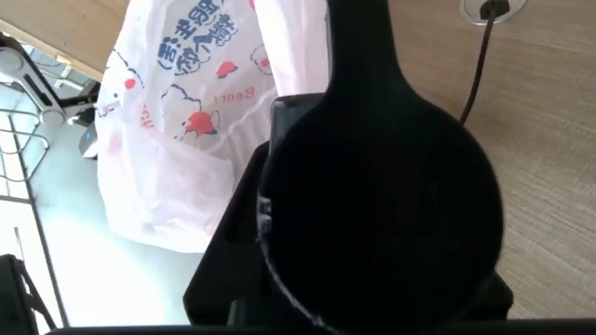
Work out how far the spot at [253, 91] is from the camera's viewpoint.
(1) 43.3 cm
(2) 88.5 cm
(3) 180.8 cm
1
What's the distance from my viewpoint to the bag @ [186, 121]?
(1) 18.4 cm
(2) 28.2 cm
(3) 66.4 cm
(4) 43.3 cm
4
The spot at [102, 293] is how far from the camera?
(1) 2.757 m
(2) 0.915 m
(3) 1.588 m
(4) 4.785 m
3
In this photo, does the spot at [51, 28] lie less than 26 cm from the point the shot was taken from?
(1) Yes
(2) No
2
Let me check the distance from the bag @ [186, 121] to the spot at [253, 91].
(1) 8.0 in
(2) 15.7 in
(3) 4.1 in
3
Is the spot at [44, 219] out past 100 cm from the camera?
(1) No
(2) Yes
2
